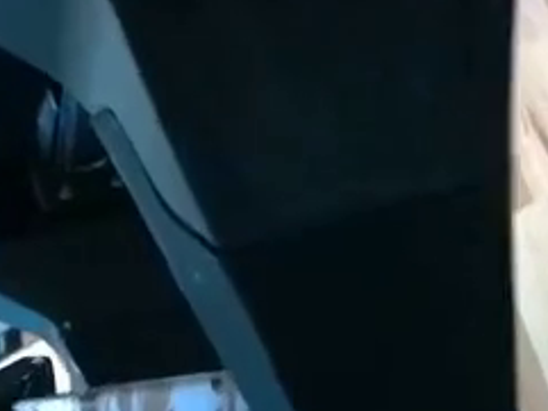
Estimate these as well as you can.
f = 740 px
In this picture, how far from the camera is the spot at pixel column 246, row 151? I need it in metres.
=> The spot at pixel column 246, row 151 is at a depth of 0.055m.
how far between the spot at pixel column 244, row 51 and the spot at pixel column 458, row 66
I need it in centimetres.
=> As the crow flies, the spot at pixel column 244, row 51 to the spot at pixel column 458, row 66 is 1.8cm.
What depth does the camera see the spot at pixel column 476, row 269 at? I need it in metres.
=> The spot at pixel column 476, row 269 is at a depth of 0.059m.
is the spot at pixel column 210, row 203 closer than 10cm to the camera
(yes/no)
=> Yes.
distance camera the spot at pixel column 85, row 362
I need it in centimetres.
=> Measured from the camera, the spot at pixel column 85, row 362 is 11.9cm away.
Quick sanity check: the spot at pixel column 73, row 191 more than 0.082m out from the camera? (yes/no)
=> Yes.
